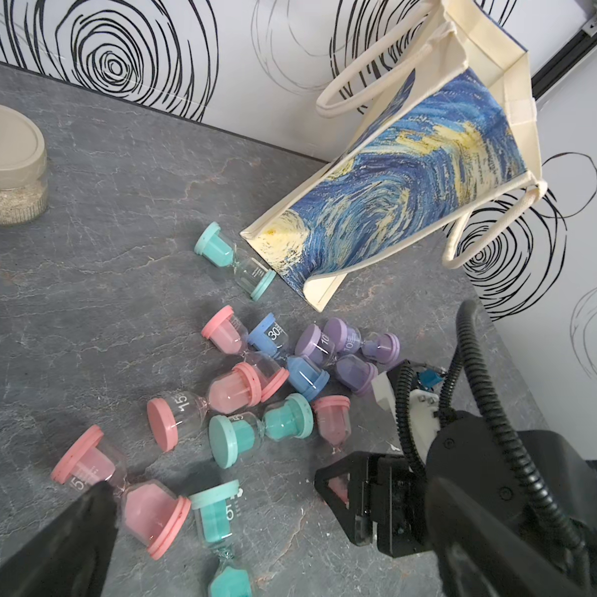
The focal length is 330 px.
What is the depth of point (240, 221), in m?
0.495
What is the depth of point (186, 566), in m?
0.275
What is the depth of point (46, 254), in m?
0.340
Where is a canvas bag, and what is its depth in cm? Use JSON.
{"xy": [444, 148], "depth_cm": 33.8}
